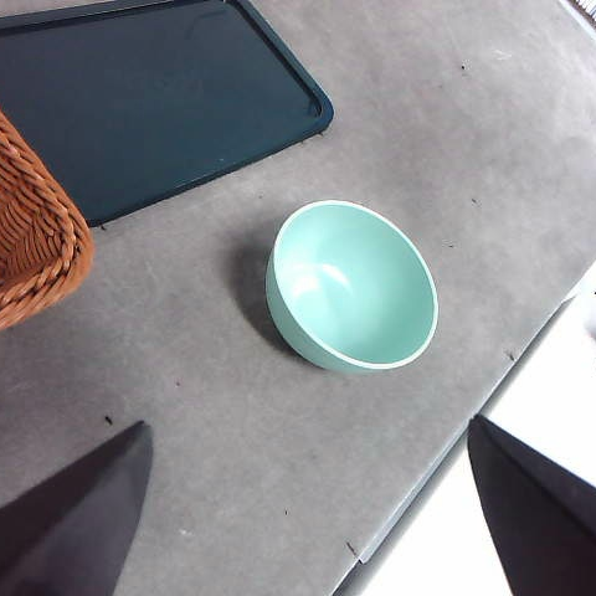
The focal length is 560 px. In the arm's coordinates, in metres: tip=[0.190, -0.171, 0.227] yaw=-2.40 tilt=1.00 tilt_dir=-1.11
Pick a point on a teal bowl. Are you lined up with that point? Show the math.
Teal bowl: pixel (352, 287)
Where the gripper would land if it went straight down: (153, 570)
Gap right in the image ≈ 0.113 m
Gap up in the image ≈ 0.193 m
Image right, in the arm's axes = (cos(yaw), sin(yaw)) = (cos(-2.40), sin(-2.40)) = (-0.737, -0.675)
Image up, in the arm's axes = (-sin(yaw), cos(yaw)) = (0.675, -0.737)
Move = gap right × image right + gap up × image up = 0.113 × (-0.737, -0.675) + 0.193 × (0.675, -0.737) = (0.047, -0.219) m
Goal = tip + move = (0.190, -0.171) + (0.047, -0.219) = (0.237, -0.390) m
Length of the move = √(0.047² + (-0.219)²) = 0.224 m
Lined up (within 0.02 m)? 0.224 ≥ 0.02, so no
